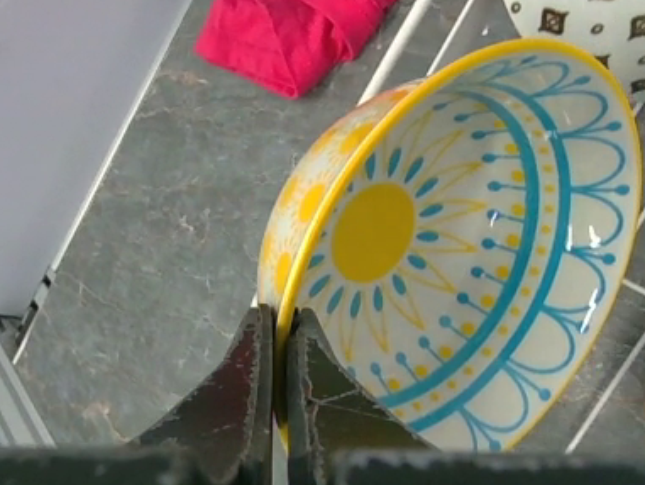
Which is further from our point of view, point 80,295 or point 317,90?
point 80,295

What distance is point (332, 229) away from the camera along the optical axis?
18.3 cm

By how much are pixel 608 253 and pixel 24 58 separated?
545mm

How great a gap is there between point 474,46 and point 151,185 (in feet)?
0.94

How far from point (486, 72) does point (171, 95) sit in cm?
44.3

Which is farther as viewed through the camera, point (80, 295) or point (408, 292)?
point (80, 295)

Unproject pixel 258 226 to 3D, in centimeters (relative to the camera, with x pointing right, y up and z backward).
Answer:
(-4.5, 1.1, -46.1)

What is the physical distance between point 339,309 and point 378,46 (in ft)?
0.93

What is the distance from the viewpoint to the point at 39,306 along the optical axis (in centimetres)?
61.2

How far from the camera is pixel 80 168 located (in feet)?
2.18

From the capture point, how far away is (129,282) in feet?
1.76

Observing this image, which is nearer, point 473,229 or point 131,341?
point 473,229

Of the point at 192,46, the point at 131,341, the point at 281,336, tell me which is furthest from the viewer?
the point at 192,46

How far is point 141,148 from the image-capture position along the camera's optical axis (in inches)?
22.28

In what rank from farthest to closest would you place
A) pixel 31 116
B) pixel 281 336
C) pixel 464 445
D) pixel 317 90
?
pixel 31 116 > pixel 317 90 > pixel 464 445 > pixel 281 336

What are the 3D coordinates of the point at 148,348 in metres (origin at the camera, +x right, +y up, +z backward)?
(-0.135, -0.082, -0.505)

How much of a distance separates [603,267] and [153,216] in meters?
0.41

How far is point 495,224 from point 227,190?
1.026ft

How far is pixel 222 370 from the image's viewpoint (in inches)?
4.04

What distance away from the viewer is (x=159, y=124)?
55.8 cm

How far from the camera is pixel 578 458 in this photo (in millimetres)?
35

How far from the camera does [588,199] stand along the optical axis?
0.19 metres

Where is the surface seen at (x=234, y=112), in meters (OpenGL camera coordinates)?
(-0.067, 0.098, -0.502)
